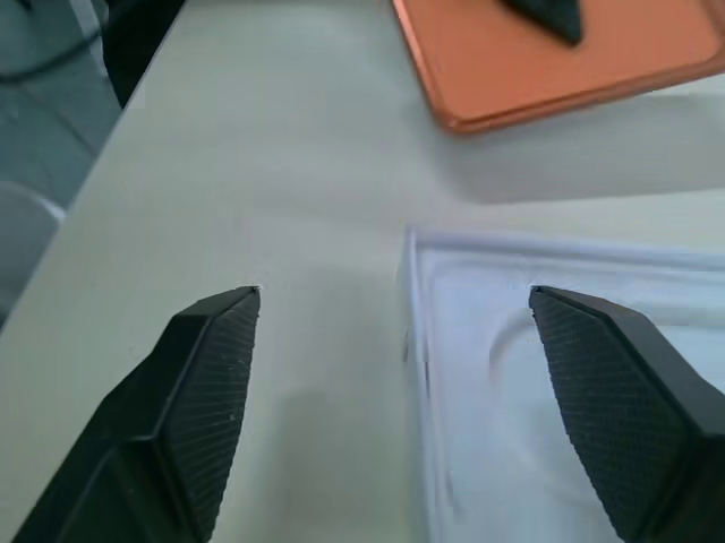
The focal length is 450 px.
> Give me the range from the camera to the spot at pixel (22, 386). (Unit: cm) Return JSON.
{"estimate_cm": 12.1}
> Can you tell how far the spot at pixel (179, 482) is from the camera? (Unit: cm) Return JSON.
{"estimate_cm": 6.0}
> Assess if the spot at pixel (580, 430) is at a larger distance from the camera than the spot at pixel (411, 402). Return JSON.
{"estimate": false}
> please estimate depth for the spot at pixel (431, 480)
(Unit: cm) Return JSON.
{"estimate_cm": 11.1}
